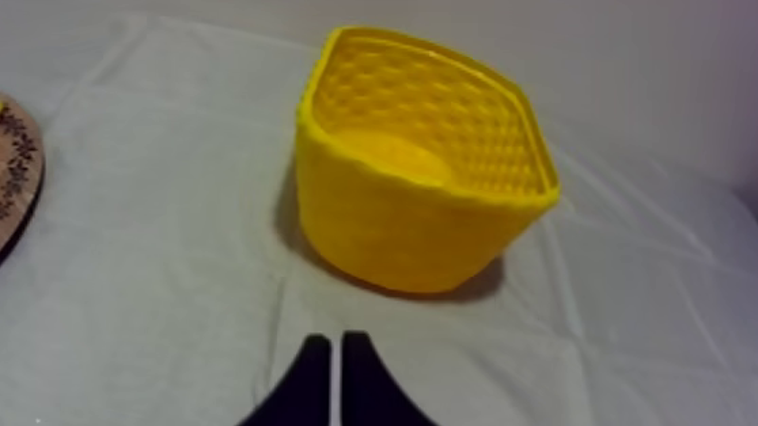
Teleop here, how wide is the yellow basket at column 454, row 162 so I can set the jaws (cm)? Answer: around 15.7 cm
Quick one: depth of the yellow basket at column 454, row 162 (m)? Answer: around 0.489 m
